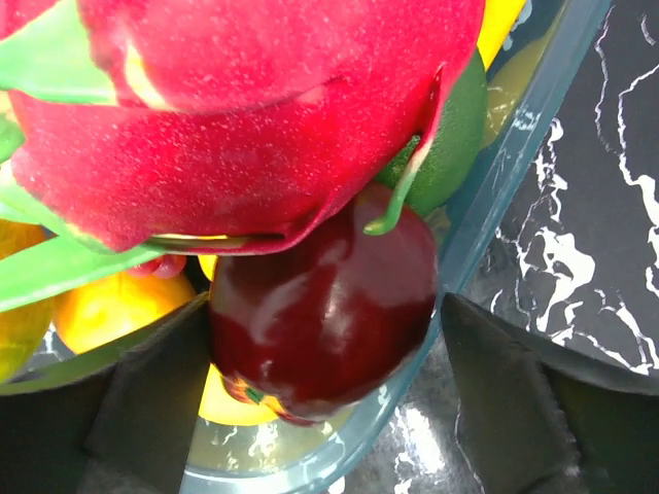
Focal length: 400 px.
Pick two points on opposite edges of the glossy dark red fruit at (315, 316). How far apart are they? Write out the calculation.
Physical size ≈ 7.7 cm
Edge pixels: (218, 366), (435, 257)
Apparent size = √((435 − 218)² + (366 − 257)²) = 243 px
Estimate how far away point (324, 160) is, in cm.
8.0
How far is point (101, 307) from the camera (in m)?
0.18
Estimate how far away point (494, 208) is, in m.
0.15
